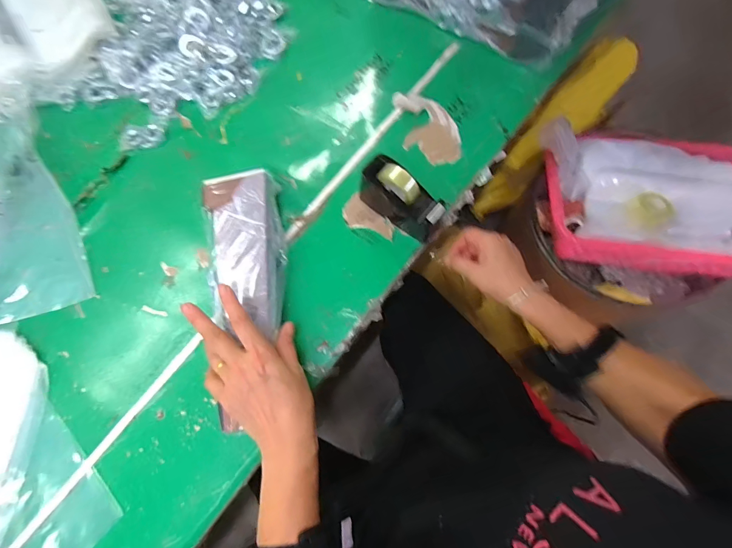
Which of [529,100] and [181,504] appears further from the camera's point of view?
[529,100]

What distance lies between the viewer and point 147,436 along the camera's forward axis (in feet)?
1.345

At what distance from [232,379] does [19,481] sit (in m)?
0.298

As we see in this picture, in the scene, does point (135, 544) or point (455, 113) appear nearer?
point (135, 544)

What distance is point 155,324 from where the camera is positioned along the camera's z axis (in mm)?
454

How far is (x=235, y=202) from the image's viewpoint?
0.438 m

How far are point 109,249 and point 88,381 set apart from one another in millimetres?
172

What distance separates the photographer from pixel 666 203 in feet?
1.815

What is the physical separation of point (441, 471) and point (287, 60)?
67.7 centimetres

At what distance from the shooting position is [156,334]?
0.450m

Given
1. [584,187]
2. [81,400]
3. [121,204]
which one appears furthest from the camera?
[584,187]

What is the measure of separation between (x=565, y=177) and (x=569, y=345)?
352 mm

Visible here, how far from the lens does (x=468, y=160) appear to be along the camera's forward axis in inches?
19.48

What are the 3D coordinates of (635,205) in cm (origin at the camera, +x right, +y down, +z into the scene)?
(43.7, -11.2, 57.0)

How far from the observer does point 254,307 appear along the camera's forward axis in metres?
0.408

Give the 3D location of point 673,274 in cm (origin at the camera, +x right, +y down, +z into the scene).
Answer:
(52.2, 0.1, 59.7)

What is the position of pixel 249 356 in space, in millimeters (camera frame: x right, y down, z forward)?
(-118, 84, 356)

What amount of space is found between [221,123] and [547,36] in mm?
470

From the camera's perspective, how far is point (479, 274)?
17.33 inches

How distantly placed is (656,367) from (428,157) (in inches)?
14.14

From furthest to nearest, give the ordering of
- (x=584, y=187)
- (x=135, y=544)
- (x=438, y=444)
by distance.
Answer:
(x=584, y=187), (x=438, y=444), (x=135, y=544)

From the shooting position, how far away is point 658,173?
564 mm

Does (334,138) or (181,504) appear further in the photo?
(334,138)
